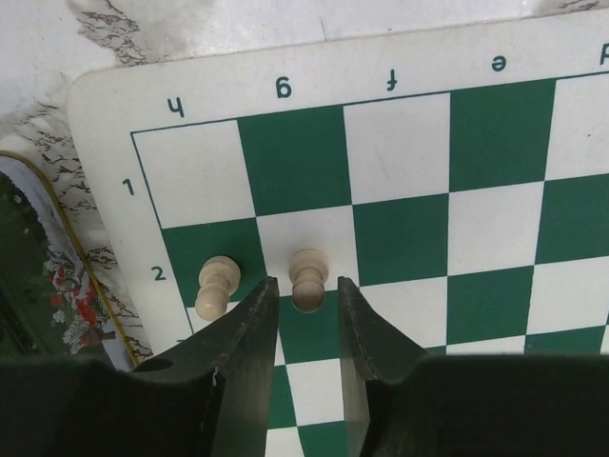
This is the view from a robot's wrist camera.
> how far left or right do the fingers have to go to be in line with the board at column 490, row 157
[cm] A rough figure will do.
right: 7
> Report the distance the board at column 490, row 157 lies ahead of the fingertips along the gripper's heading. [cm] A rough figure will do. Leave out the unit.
4
